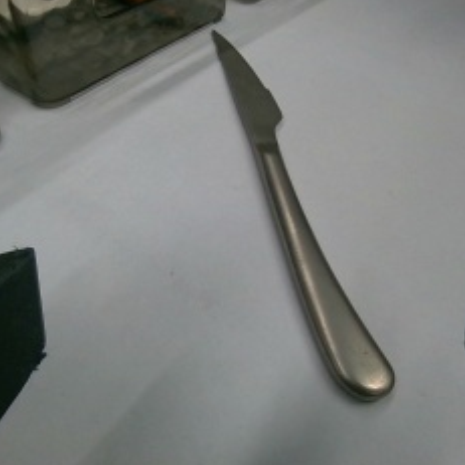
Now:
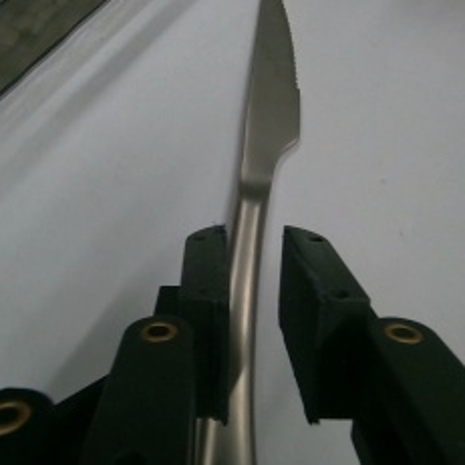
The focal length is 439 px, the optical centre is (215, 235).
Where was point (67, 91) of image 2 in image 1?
[142, 88]
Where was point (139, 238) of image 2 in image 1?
[186, 173]
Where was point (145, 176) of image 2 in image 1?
[194, 138]
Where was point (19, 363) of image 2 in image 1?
[89, 234]
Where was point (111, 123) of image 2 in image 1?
[172, 108]
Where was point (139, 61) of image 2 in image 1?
[196, 76]
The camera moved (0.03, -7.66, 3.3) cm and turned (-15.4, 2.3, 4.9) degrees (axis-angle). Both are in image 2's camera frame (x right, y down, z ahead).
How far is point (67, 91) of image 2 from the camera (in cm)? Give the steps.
In image 1: (142, 88)
Lens distortion: small
Without the rotation = (142, 88) rotated by (15.4, -2.3, -4.9) degrees = (92, -53)
Disparity in y = -53 - 91 = -144 px
Pixels from centre = -53 - 235 = -288 px
Depth = (focal length × move down - pixels from centre × move ahead) / disparity = (439 × (-7.66) - (-288) × 3.3) / (-144) = (-3362.74 - (-950.4)) / (-144) = -2412.34 / (-144) = 16.8 cm
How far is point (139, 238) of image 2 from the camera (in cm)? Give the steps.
In image 1: (186, 173)
Lens distortion: small
Without the rotation = (186, 173) rotated by (15.4, -2.3, -4.9) degrees = (154, 48)
Disparity in y = 48 - 238 = -190 px
Pixels from centre = 48 - 235 = -187 px
Depth = (focal length × move down - pixels from centre × move ahead) / disparity = (439 × (-7.66) - (-187) × 3.3) / (-190) = (-3362.74 - (-617.1)) / (-190) = -2745.64 / (-190) = 14.5 cm
